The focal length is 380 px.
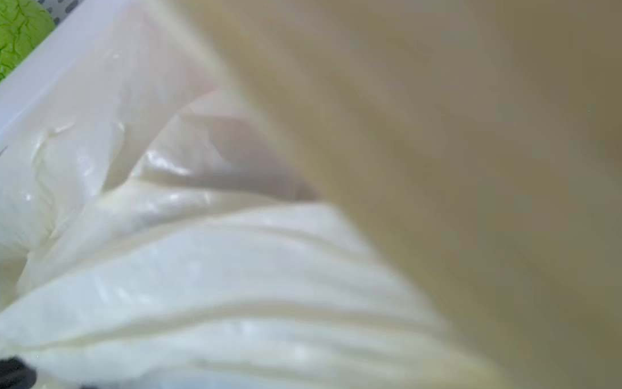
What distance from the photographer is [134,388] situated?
7.1 centimetres

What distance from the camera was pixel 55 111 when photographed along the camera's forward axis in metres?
0.105

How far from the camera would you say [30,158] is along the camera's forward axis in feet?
0.352

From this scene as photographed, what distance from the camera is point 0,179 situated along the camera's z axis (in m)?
0.112

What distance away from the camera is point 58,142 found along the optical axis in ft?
0.343

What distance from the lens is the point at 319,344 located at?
0.069 m

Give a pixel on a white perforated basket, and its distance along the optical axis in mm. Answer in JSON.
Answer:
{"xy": [24, 89], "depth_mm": 104}

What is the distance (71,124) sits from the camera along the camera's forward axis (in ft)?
0.342

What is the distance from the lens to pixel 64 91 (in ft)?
0.345
